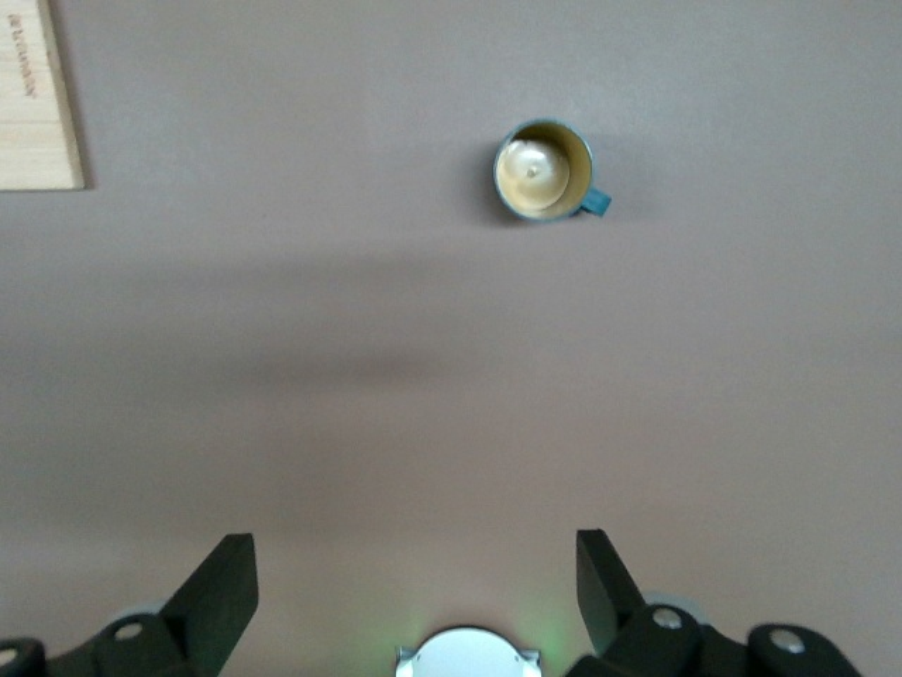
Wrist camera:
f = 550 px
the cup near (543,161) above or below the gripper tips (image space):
above
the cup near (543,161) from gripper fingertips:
44.4 cm
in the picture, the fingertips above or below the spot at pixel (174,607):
above
